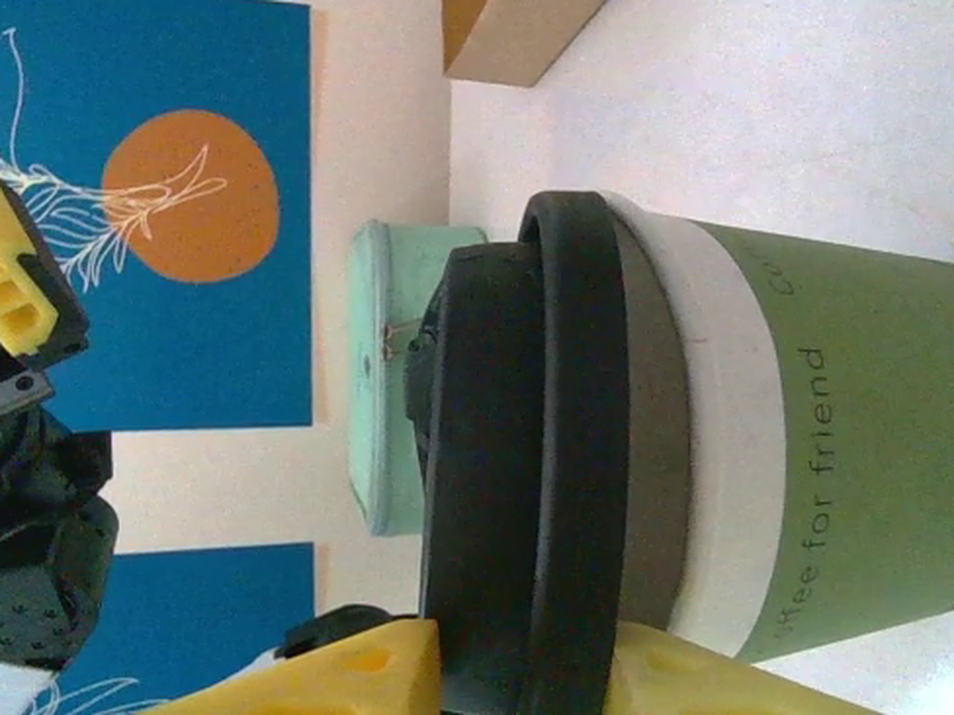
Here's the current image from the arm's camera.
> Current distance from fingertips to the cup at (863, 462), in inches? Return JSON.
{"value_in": 2.2}
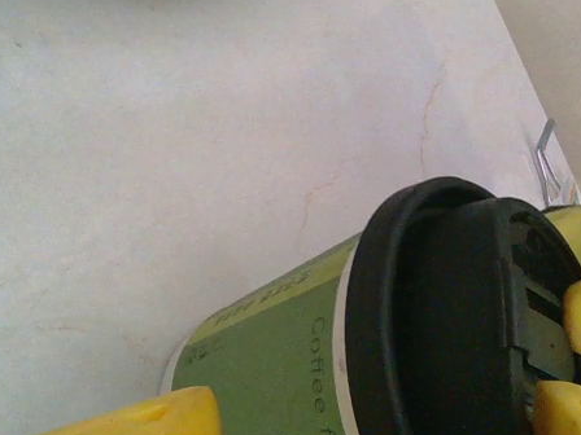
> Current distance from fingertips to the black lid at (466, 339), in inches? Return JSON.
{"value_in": 0.9}
